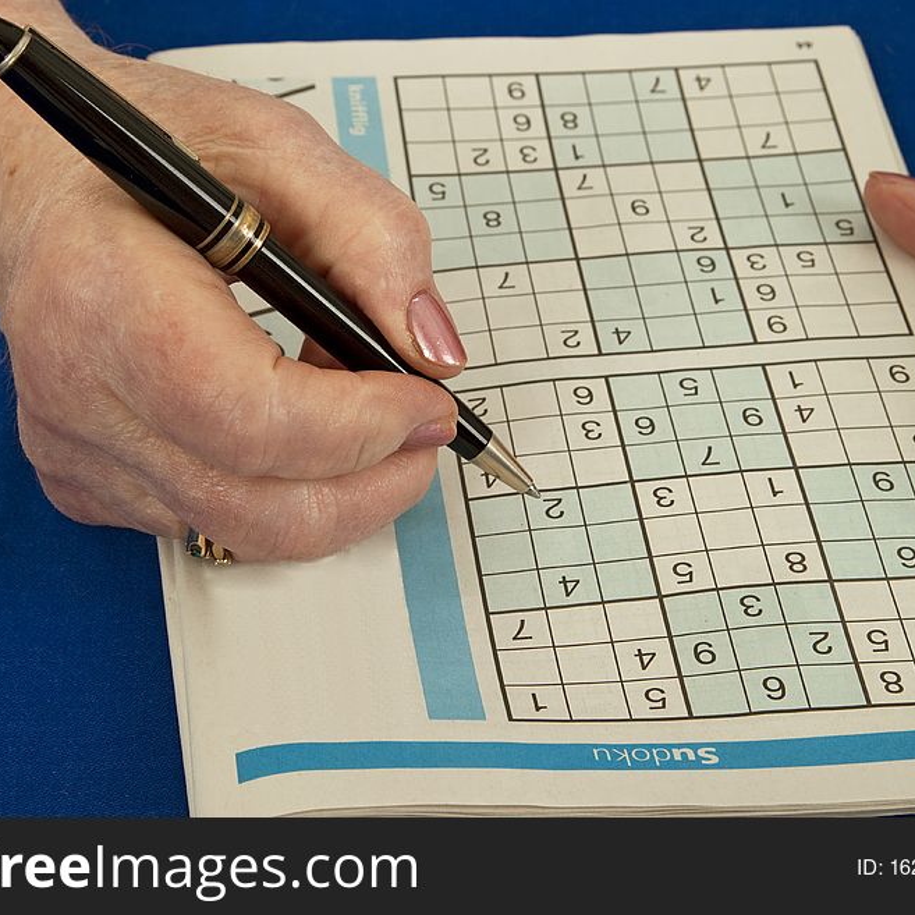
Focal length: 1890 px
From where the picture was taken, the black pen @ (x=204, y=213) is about 34.4 cm away.
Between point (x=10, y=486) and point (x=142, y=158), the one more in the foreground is point (x=142, y=158).
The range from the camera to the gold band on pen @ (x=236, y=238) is 34.8 cm.
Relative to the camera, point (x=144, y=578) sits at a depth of 39.7 cm.
